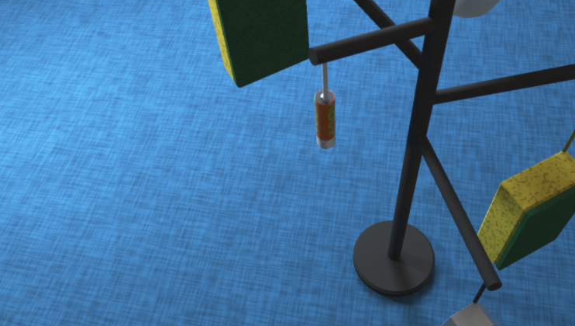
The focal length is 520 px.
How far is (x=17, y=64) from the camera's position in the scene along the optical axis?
3.054 ft

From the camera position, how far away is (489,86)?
39.0 cm

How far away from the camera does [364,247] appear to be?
25.82 inches

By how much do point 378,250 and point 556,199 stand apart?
0.269 metres

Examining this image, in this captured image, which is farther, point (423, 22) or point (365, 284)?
point (365, 284)

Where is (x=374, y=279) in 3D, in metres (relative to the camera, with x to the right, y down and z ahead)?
(0.106, 0.140, 0.631)

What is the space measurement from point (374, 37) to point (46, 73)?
755mm

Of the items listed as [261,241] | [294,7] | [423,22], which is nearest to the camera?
[423,22]

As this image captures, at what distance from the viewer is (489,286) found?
33.8cm

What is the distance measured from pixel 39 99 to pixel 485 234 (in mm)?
734

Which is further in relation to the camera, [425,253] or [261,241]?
[261,241]

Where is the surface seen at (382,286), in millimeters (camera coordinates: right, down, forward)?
(114, 148, 625)

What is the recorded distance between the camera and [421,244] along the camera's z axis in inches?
25.66

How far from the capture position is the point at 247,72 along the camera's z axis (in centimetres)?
46.2

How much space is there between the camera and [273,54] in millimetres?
461

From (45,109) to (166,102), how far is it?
0.202m

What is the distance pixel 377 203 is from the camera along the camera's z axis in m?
0.707
